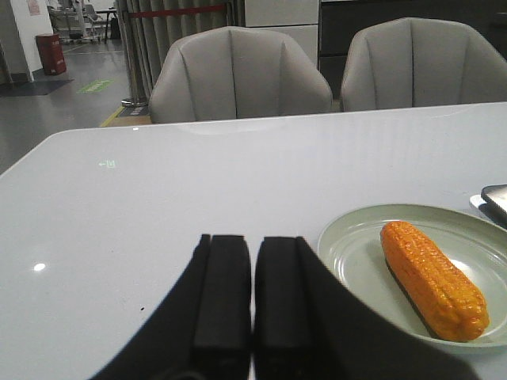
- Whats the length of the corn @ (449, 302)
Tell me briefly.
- About 11.9 cm.
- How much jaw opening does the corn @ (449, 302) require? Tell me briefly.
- 4.3 cm wide.
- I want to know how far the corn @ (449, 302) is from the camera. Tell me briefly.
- Depth: 28.3 cm.
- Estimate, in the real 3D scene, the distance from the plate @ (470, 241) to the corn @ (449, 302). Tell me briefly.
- Best guess: 14.4 cm.
